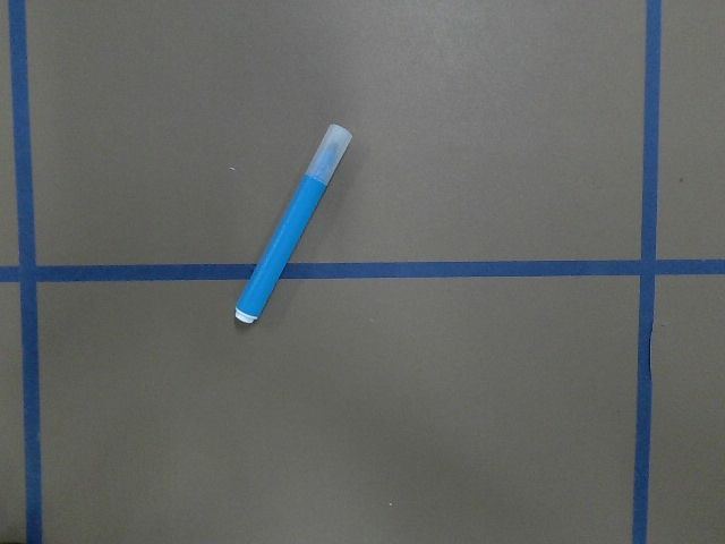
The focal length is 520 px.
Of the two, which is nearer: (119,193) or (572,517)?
(119,193)

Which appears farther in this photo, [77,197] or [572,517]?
[572,517]

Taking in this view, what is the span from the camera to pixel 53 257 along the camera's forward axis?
1.060 ft

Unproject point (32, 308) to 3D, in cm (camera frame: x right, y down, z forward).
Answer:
(-20.5, 2.4, 32.4)

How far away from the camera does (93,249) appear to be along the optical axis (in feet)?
1.063

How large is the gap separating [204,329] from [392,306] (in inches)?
4.72

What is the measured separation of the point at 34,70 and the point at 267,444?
0.273m

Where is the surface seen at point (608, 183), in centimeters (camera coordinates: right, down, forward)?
(15.9, -5.6, 33.7)

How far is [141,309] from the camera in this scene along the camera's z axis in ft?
1.074

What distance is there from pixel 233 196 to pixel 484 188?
0.158 meters

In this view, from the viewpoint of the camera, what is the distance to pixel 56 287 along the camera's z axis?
12.76 inches

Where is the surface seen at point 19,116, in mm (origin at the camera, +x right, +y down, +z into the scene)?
(-210, -94, 319)

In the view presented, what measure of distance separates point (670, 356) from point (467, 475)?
0.155 meters

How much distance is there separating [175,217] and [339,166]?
10.7 cm

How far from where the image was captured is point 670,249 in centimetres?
34.1

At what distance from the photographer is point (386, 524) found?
340 millimetres

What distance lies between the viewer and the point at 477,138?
33.2 centimetres

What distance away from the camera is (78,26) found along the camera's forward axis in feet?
1.043

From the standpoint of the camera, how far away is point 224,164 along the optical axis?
1.067 ft

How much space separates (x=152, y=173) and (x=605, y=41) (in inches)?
11.75
